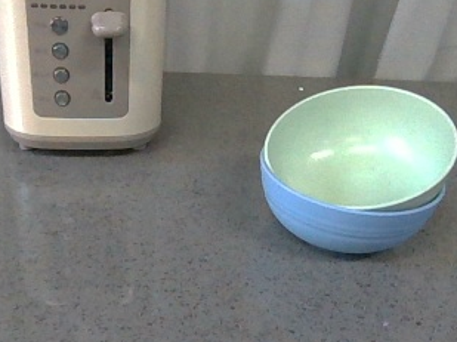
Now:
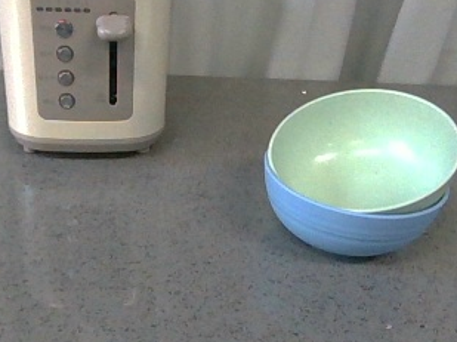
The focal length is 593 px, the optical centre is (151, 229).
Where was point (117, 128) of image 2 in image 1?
[113, 125]
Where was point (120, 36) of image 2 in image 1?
[116, 33]
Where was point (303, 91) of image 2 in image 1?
[300, 87]
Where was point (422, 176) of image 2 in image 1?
[418, 173]
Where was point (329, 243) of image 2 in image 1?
[325, 240]
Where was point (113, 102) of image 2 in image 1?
[108, 100]
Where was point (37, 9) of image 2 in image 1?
[32, 6]
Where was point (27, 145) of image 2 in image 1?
[22, 143]
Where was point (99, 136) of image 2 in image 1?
[95, 134]
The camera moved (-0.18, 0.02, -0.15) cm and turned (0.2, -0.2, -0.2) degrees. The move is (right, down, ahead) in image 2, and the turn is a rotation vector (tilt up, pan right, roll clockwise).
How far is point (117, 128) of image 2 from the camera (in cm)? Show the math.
Same point in image 1: (113, 125)
Lens distortion: small
Corrected for the turn = (113, 125) rotated by (-0.2, 0.2, 0.2) degrees = (115, 127)
Parallax in x = 115 − 117 = -2 px, too small to triangulate
Estimated depth ≈ 53.5 cm
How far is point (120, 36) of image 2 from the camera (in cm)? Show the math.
Same point in image 1: (116, 33)
Lens distortion: small
Corrected for the turn = (116, 33) rotated by (-0.2, 0.2, 0.2) degrees = (119, 35)
Parallax in x = 119 − 120 = -1 px, too small to triangulate
Estimated depth ≈ 47.5 cm
